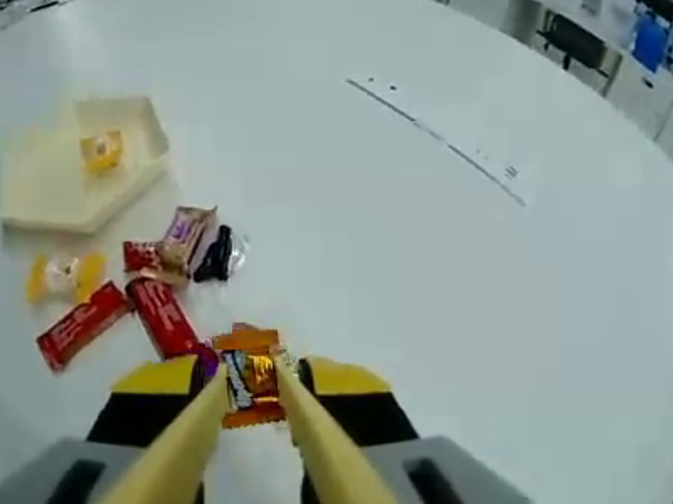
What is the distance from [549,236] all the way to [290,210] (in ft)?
0.948

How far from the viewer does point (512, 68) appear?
0.607m

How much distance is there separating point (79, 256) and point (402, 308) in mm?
282

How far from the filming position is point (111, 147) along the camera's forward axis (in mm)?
301

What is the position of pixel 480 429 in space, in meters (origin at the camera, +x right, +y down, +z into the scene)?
(0.117, 0.136, 0.232)

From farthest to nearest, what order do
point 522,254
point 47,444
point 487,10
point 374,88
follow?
point 487,10 > point 374,88 > point 522,254 > point 47,444

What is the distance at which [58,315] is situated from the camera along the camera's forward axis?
0.730 ft

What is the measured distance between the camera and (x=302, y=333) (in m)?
0.258

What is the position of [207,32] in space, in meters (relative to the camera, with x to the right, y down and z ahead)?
(-0.222, -0.405, 0.531)

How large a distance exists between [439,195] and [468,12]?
7.130 feet

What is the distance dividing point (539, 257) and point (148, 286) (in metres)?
0.369

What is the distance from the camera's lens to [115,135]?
1.039 feet

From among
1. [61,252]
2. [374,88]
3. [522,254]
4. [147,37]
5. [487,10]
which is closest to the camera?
[61,252]

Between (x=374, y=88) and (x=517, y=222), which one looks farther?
(x=374, y=88)

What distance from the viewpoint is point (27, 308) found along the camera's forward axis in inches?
8.54

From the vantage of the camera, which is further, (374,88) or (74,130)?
(374,88)

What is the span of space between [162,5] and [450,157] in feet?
2.488

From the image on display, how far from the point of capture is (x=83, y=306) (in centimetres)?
22.0

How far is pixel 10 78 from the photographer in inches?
16.15

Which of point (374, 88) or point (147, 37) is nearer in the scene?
point (374, 88)

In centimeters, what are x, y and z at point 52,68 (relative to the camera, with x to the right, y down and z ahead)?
(-51.5, -33.9, 43.4)

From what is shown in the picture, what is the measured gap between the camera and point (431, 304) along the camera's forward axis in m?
0.287

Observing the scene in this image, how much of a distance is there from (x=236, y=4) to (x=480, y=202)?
0.688m
